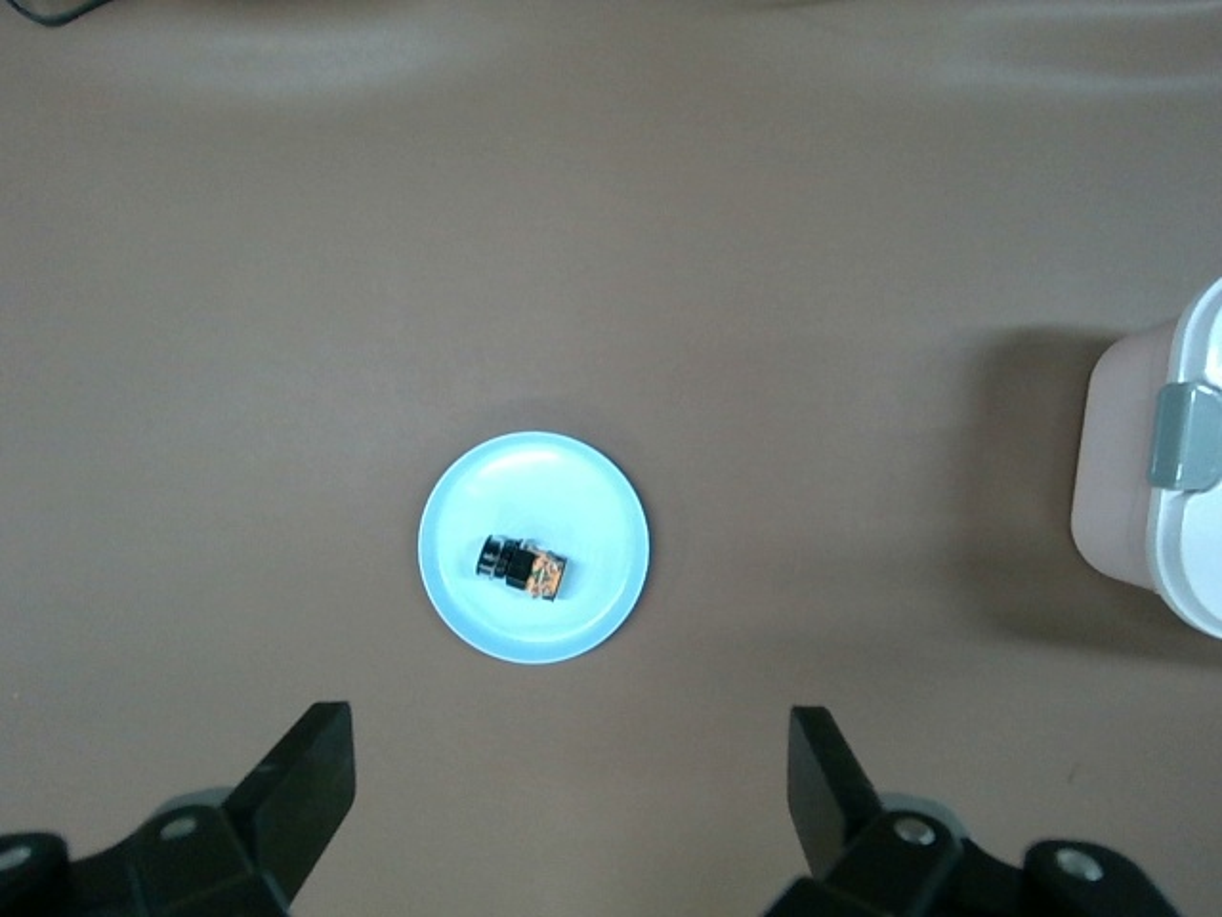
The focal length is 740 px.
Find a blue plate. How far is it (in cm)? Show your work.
Position in the image: (545, 488)
Edges: (419, 548), (648, 548)
Size in the image = 648 − 419 = 229 px
Physical size ≈ 18.6 cm
Distance = focal length × physical size / size in the image = 740 × 18.6 / 229 = 60.1 cm
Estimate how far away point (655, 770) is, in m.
0.605
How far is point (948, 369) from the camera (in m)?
0.599
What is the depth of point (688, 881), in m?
0.603
